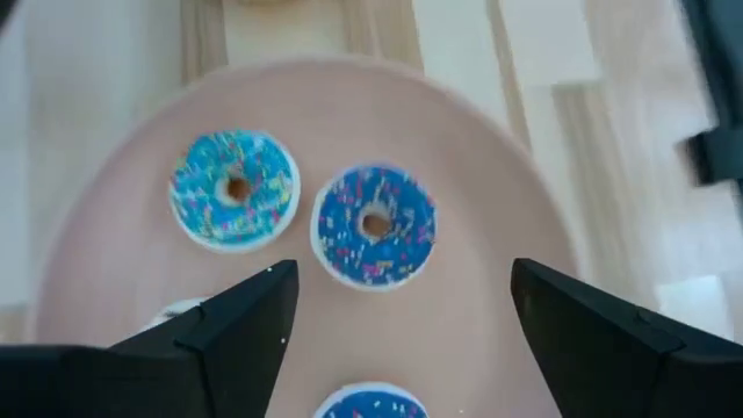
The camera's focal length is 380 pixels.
[request] How wide should I open the fingers to get around the blue sprinkled donut at column 233, row 218? I need it in millimeters. Roughly is fine. Number only.
[reply] 42
[request] What distance separates the blue sprinkled donut at column 233, row 218 from the camera? I need it in millimeters. Roughly is fine. Number only.
[reply] 126
